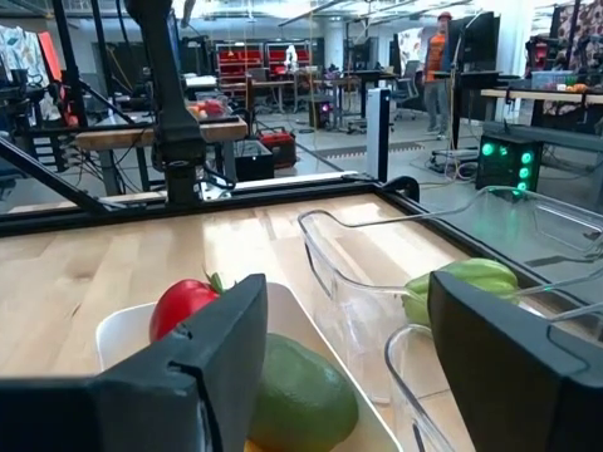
**How far would I have to move to get from the surface at (421, 114) to the surface at (505, 114) in a straight line (cm)? Use a full sentence.**
As the crow flies, the surface at (421, 114) to the surface at (505, 114) is 146.2 centimetres.

**Checking: how far is the surface at (505, 114) from my camera right now (cm)? Use a full sentence.**
The surface at (505, 114) is at a depth of 308.5 centimetres.

**i need the depth for the surface at (156, 254)
Report lengths in cm. Use a full sentence.**
The surface at (156, 254) lies at roughly 55.0 centimetres from the camera.

**Roughly how far is the surface at (162, 156) from the surface at (596, 191) in the actual scene (cm)? Use a full sentence.**
The actual distance between the surface at (162, 156) and the surface at (596, 191) is close to 319.2 centimetres.

**I'm wondering how far the surface at (156, 418) is from the surface at (156, 254). Report lengths in cm. Use a full sentence.**
In the real scene, the surface at (156, 254) and the surface at (156, 418) are separated by 53.3 centimetres, point to point.

